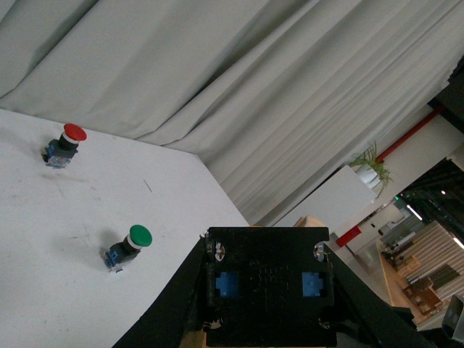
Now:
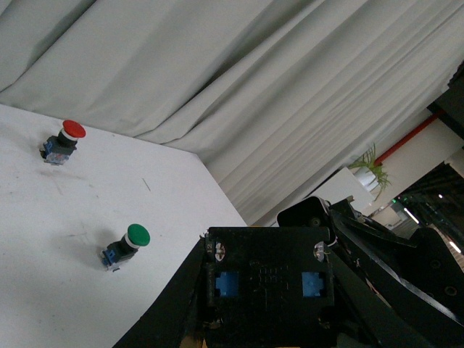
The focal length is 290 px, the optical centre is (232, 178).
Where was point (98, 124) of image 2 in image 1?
[98, 127]
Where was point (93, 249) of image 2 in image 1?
[96, 250]
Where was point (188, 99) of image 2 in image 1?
[187, 100]
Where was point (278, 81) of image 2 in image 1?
[277, 80]
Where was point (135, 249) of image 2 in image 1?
[138, 250]
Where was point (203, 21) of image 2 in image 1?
[201, 22]
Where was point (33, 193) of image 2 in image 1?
[36, 197]
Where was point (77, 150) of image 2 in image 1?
[78, 153]
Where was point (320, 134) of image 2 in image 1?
[321, 132]
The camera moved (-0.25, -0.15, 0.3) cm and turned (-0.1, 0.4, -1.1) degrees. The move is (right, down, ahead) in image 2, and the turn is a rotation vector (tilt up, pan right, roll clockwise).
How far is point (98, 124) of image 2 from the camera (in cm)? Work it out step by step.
Same point in image 1: (98, 127)
Lens distortion: small
Without the rotation = (98, 127) rotated by (0.1, -0.4, 1.1) degrees = (97, 124)
Shift in x = 97 - 98 = -1 px, too small to triangulate
Estimated depth: about 64.7 cm
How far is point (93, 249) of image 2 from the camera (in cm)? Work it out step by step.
Same point in image 1: (96, 250)
Lens distortion: small
Without the rotation = (96, 250) rotated by (0.1, -0.4, 1.1) degrees = (92, 247)
Shift in y = 247 - 249 = -2 px, too small to triangulate
Estimated depth: about 43.7 cm
